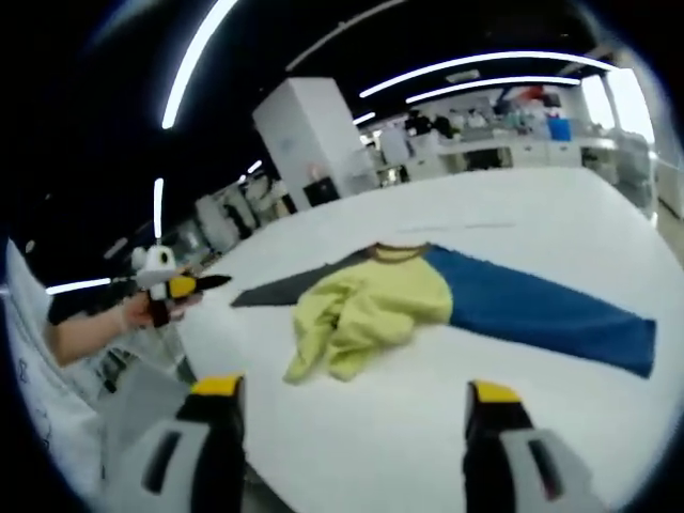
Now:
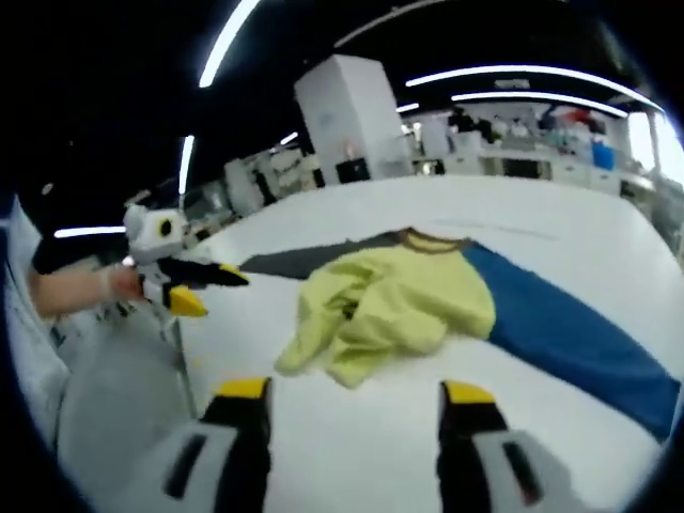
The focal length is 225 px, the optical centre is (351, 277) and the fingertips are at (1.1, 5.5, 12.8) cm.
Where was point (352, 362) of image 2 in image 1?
[344, 361]
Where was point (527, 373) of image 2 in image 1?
[489, 344]
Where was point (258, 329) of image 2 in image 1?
[263, 353]
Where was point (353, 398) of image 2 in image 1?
[349, 389]
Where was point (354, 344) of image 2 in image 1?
[343, 347]
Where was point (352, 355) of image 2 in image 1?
[343, 356]
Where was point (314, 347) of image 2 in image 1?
[313, 357]
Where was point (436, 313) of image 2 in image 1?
[404, 311]
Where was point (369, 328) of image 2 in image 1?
[352, 332]
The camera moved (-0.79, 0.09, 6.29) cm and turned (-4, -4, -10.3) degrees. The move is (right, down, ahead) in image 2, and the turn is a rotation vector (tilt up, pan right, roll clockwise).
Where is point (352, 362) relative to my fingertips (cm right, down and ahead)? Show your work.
Match in image 1: (344, 361)
Lens distortion: too large to triangulate
Depth by eye ≈ 21.7 cm
Right of the camera ≈ 0.0 cm
Down from the camera ≈ 8.6 cm
From the fingertips = (right, down, depth) - fingertips = (0.0, 8.6, 21.7) - (1.1, 5.5, 12.8) = (-1.1, 3.1, 8.9) cm
Is that point where the fingertips would close? no
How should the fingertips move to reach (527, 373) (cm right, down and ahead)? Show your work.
Match in image 1: (489, 344)
Lens distortion: too large to triangulate
Depth by eye ≈ 14.5 cm
Right of the camera ≈ 16.1 cm
Down from the camera ≈ 8.8 cm
From the fingertips = (right, down, depth) - fingertips = (16.1, 8.8, 14.5) - (1.1, 5.5, 12.8) = (15.0, 3.3, 1.7) cm
Is that point where the fingertips would close? no
